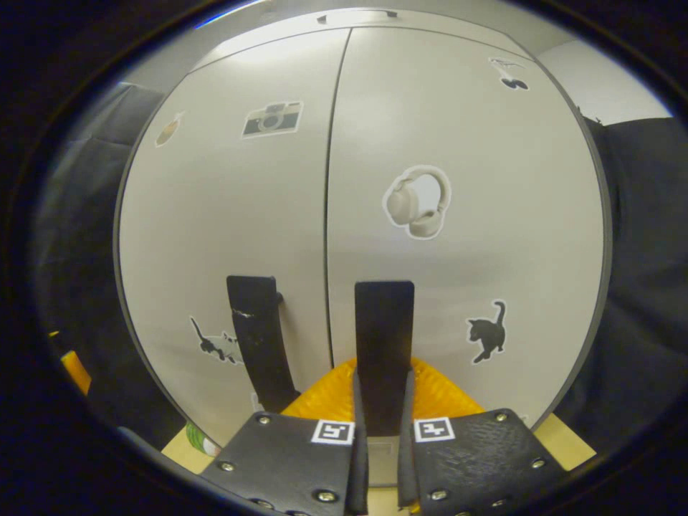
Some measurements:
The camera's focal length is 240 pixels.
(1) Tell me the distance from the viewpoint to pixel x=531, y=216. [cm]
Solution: Depth: 13.3 centimeters.
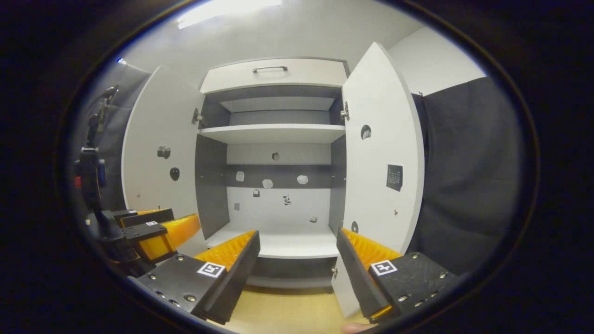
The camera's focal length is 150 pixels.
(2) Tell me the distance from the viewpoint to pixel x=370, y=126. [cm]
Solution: Depth: 25.7 centimeters.
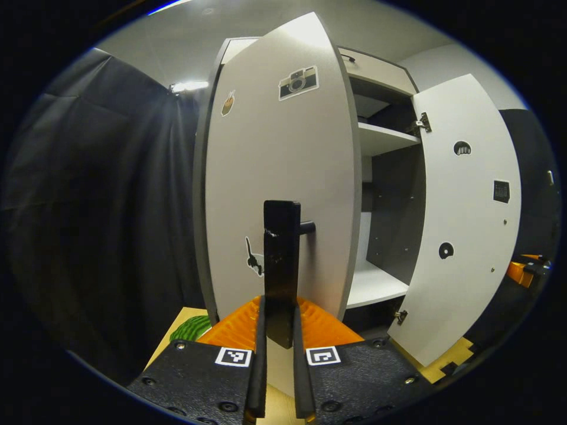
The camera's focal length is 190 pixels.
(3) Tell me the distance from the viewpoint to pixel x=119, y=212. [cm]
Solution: Depth: 53.3 centimeters.
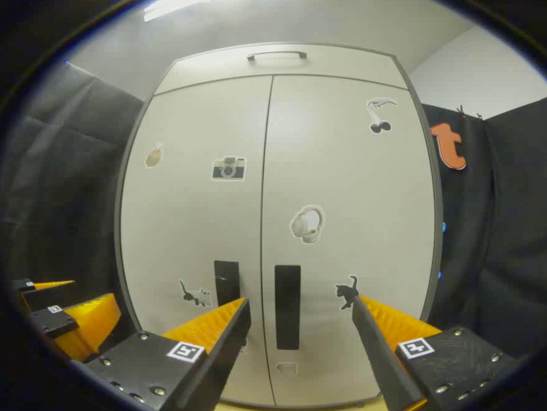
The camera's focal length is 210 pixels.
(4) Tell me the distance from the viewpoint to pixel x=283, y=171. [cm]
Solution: Depth: 26.3 centimeters.
